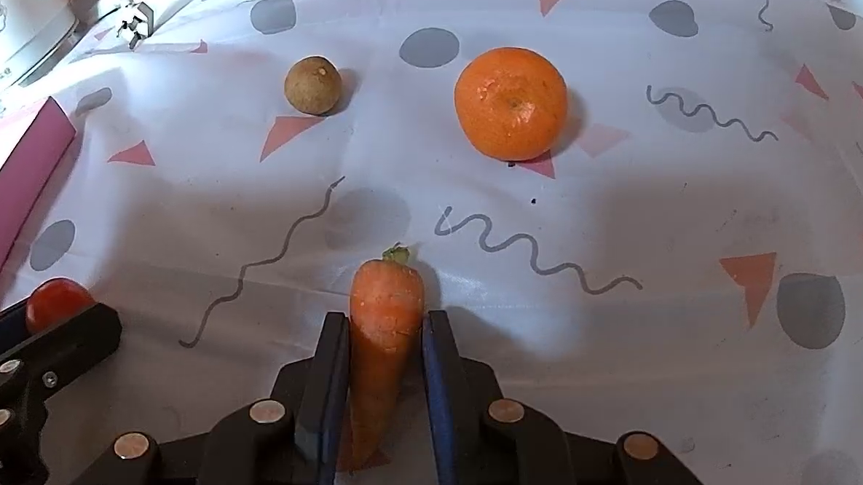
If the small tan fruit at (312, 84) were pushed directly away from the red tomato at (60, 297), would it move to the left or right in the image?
Right
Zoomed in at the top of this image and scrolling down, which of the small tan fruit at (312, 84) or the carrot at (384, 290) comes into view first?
The small tan fruit
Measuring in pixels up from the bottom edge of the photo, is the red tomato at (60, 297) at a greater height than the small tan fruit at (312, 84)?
No
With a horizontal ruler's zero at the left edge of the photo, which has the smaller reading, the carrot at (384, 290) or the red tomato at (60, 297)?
The red tomato
